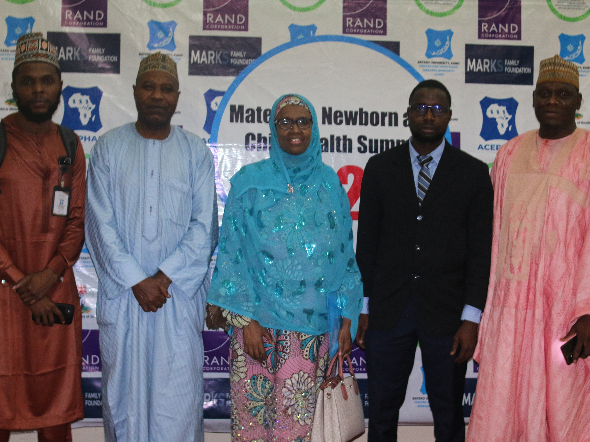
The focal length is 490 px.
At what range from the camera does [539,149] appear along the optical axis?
251cm

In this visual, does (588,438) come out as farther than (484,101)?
No

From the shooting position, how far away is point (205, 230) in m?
2.44

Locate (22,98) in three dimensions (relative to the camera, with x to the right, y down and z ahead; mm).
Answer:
(-1354, -609, 2425)

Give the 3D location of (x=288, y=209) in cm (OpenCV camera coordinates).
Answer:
(-3, -5, 224)

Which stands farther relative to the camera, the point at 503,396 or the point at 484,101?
the point at 484,101

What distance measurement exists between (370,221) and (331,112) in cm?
111

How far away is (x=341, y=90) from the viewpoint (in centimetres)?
328

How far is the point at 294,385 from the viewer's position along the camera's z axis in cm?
220

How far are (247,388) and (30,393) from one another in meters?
1.08

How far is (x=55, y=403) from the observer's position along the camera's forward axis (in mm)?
2408

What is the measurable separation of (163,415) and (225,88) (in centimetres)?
202

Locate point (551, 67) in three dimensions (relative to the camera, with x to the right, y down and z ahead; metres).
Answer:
(1.28, -0.77, 2.48)

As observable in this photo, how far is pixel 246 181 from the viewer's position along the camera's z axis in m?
2.30

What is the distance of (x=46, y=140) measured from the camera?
2475 mm

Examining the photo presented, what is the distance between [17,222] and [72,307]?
50 centimetres

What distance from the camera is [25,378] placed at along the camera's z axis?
7.75 feet

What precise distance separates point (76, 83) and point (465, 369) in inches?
113

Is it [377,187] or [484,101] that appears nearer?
[377,187]

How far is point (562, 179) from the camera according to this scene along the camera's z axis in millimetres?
2384

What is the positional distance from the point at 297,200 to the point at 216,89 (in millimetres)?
1357
